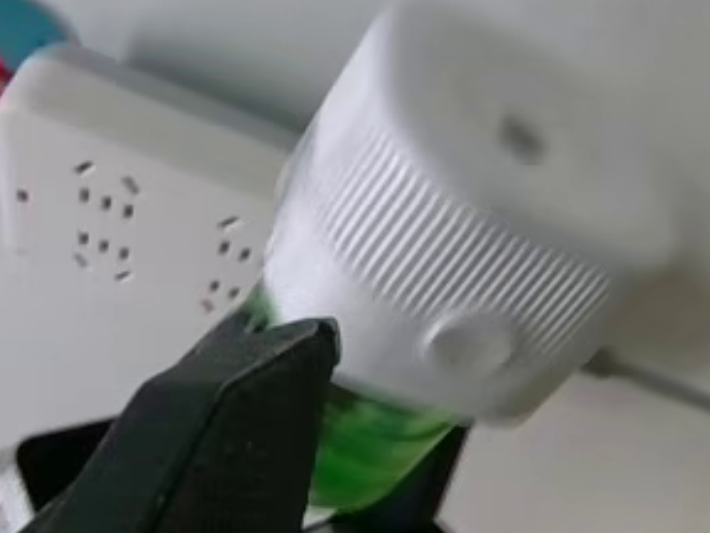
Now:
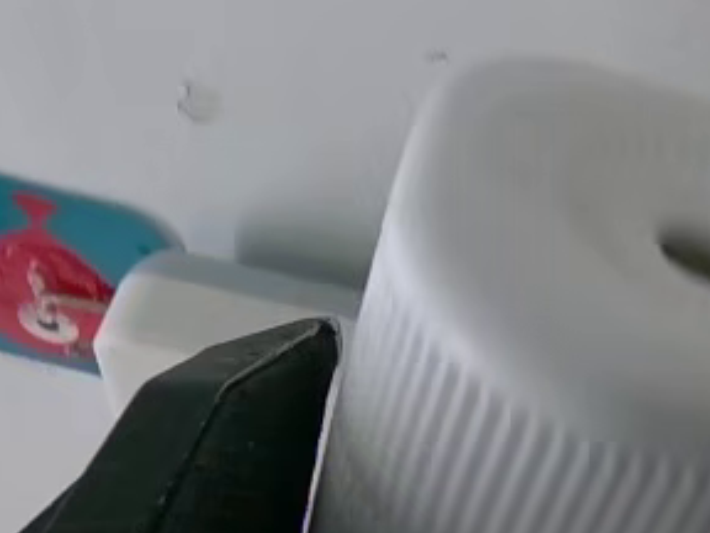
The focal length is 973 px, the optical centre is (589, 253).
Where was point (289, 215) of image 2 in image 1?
[178, 34]
